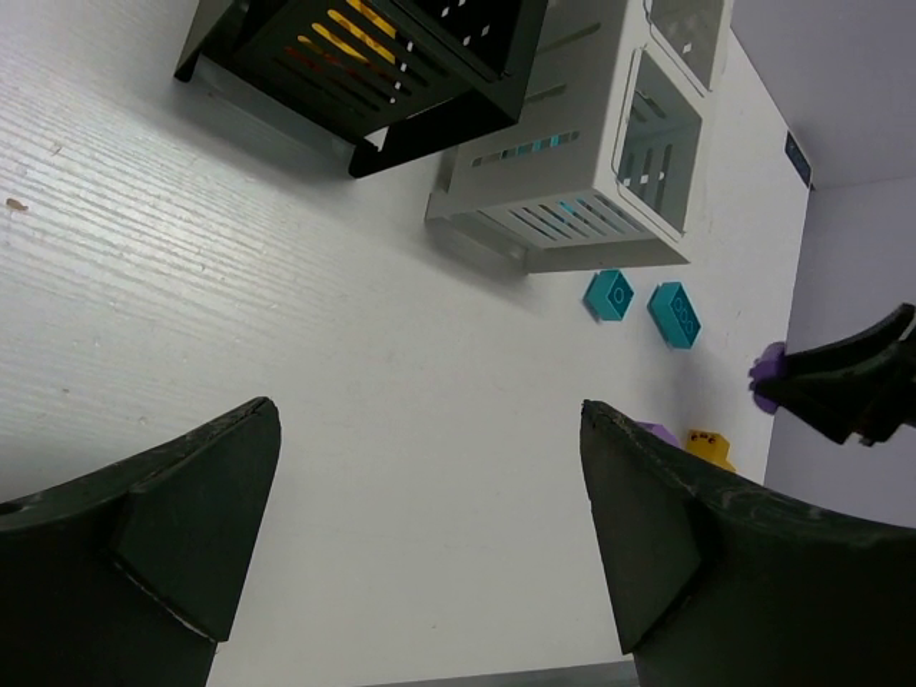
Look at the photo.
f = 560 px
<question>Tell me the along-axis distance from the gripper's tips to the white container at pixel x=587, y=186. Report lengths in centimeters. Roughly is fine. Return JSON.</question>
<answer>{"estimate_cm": 15}</answer>
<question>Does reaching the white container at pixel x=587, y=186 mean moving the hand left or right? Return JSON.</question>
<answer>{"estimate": "right"}</answer>
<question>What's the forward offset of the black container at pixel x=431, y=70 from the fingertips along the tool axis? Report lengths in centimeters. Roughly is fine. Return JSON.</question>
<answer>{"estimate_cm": 15}</answer>
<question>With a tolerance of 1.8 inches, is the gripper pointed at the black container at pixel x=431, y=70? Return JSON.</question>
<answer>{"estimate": true}</answer>
